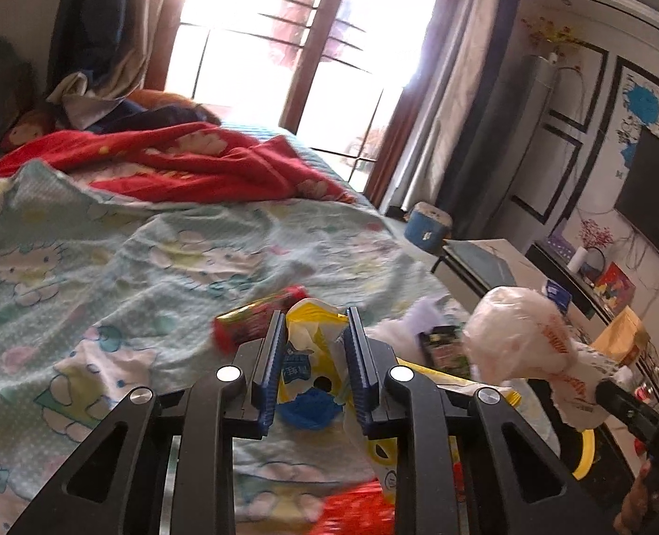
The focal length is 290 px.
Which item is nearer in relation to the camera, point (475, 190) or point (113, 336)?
point (113, 336)

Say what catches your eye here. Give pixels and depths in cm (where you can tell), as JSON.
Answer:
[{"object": "bed", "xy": [133, 253], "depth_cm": 25.1}, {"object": "yellow wrapper", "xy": [311, 328], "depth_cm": 11.4}, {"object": "dark screen", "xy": [654, 197]}, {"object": "red blanket", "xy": [180, 164], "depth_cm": 39.5}]

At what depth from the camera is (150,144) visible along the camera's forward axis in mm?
412

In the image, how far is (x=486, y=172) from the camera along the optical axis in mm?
2001

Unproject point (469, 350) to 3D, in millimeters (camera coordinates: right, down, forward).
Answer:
(86, 51, 158)

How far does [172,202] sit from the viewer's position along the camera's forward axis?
340 mm

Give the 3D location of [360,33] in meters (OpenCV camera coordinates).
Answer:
(0.214, -1.408, 1.326)

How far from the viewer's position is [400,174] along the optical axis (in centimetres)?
198.7

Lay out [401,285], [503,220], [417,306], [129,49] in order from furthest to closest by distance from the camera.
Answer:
[503,220] > [129,49] > [401,285] > [417,306]

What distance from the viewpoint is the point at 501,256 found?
111.7 cm

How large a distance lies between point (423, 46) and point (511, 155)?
106.1 centimetres

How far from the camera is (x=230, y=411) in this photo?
66 millimetres

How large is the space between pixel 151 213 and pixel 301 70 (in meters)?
1.42

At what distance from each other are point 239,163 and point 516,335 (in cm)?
42.5

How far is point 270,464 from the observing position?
0.16m

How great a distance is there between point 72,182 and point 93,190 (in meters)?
0.03

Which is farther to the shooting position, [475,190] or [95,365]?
[475,190]

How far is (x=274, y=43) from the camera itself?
1.18 m
